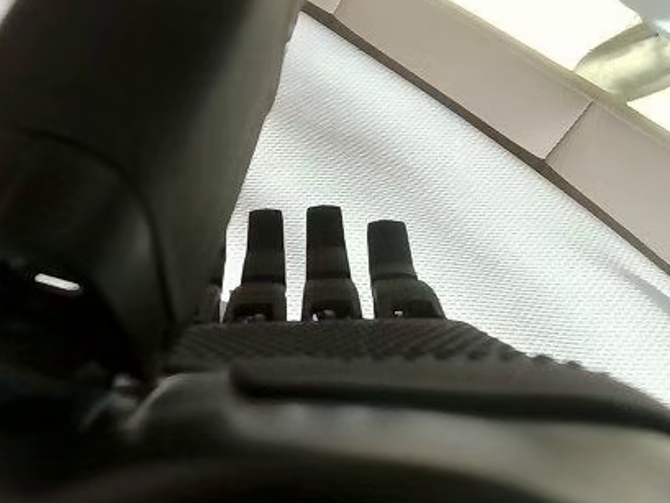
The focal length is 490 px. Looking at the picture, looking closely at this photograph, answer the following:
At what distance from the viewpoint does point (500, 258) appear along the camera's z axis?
1.168 feet

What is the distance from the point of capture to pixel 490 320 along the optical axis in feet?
1.096

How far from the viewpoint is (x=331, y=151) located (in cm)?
36.7

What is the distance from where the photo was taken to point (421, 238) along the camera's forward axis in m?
0.351

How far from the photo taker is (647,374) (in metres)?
0.344

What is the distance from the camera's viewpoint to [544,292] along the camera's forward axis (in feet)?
1.150

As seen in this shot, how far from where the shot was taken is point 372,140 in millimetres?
373

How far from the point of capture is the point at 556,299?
35.0cm
